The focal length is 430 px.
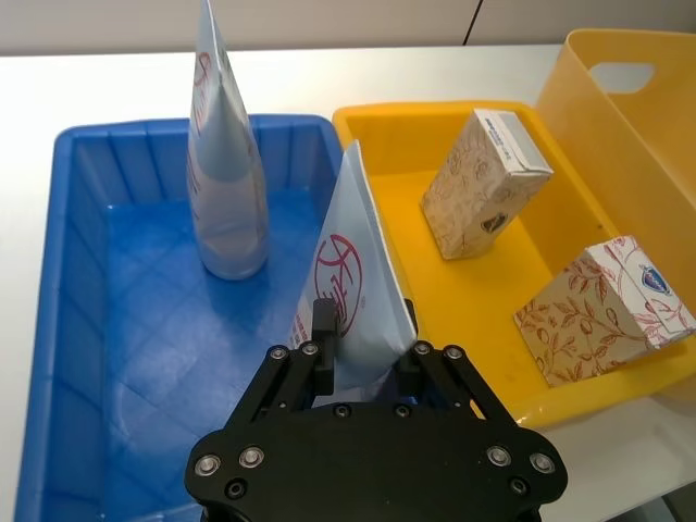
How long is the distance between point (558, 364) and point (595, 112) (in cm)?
18.6

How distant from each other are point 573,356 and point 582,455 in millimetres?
74

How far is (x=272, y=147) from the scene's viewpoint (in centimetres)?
31.3

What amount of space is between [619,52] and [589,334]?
28.9 centimetres

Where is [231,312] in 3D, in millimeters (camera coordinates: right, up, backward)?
(-78, -34, -291)

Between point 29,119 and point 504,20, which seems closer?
point 29,119

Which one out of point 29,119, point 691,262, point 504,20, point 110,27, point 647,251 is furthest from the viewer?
point 504,20

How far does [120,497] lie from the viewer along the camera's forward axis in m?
0.22

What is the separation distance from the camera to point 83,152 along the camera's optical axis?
273mm

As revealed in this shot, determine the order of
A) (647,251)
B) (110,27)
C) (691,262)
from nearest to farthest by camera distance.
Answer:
(691,262) → (647,251) → (110,27)

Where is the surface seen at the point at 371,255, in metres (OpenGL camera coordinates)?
(0.009, 0.003, -0.150)

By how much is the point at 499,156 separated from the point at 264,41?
306mm

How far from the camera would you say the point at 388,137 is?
1.134 feet

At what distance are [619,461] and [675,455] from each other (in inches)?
1.84

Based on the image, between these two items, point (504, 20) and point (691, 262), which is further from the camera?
point (504, 20)

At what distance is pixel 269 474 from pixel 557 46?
683mm

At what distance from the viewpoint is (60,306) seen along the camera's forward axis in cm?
21.1

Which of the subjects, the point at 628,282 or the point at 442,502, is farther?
the point at 628,282

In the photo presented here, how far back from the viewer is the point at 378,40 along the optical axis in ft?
1.64

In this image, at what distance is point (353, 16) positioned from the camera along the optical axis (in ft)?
1.51

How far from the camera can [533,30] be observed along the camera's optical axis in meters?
0.57

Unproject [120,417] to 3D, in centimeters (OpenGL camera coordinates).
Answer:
(-13.0, -8.9, -24.4)

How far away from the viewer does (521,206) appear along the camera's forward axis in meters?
0.29
